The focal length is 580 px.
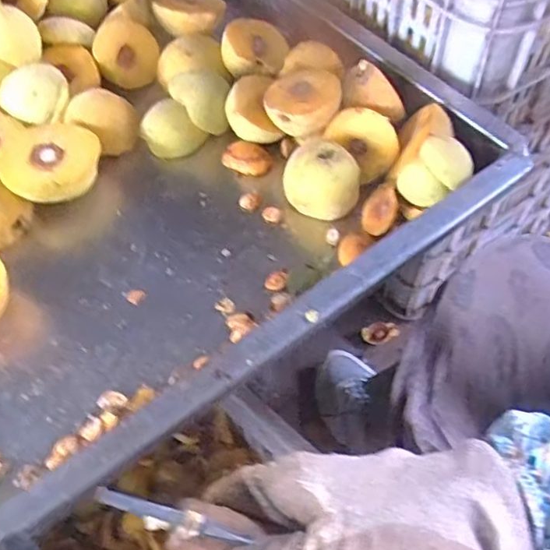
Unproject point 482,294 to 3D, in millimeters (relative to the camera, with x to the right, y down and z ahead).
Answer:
(136, 13, 373)

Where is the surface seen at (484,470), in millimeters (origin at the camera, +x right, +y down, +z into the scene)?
(92, 86, 253)

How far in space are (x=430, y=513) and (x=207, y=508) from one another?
0.09 metres

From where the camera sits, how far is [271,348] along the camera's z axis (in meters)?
0.36

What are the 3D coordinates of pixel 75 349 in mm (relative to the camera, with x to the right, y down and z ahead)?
(-142, 53, 429)

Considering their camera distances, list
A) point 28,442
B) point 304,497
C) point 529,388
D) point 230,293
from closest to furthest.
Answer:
point 304,497
point 529,388
point 28,442
point 230,293

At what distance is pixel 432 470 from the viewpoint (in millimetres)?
259

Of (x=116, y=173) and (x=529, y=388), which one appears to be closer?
(x=529, y=388)

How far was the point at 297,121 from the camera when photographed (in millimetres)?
482

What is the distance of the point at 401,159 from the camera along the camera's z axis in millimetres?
471

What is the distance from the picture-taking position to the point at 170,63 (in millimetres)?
556

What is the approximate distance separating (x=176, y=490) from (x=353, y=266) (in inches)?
12.42

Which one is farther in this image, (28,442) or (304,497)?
(28,442)

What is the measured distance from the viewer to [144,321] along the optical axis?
1.442 ft

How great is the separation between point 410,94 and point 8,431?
413 mm

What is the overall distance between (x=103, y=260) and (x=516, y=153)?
33.8 cm

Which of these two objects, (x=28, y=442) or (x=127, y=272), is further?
(x=127, y=272)

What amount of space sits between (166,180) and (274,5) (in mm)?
253

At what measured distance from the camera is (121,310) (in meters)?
0.45

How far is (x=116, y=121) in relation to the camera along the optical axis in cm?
52.5

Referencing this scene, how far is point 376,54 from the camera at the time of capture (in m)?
0.52

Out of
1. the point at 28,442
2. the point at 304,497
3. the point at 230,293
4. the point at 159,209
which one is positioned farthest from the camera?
the point at 159,209

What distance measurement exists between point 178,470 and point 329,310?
29.3 centimetres
